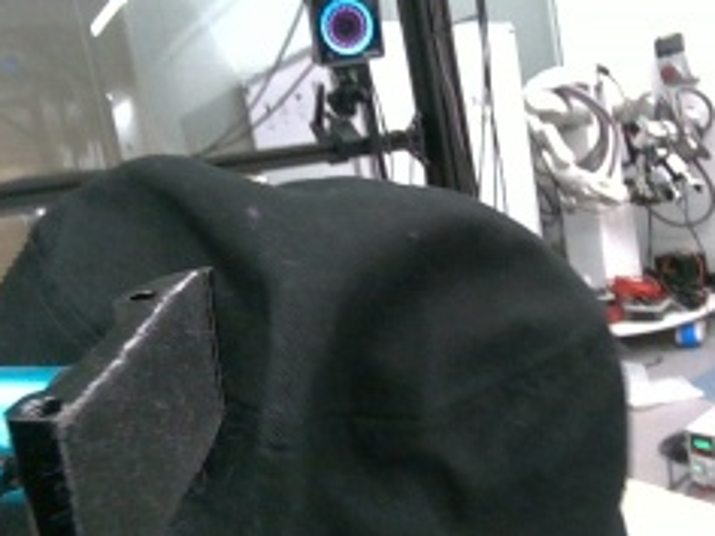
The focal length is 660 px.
The depth of point 422,22 is 1.4 metres.
The depth of point 625,337 is 3.0 metres.
Relative to the camera, point 652,316 sits at a depth of 2.8 metres.
The distance separating point 413,252 and point 625,337 is roughly 3.1 metres.
From the camera's viewpoint, the farther of point 658,331 and point 413,252 is point 658,331.
Point 486,461 lies at a distance from point 422,22 of about 1.3 metres.
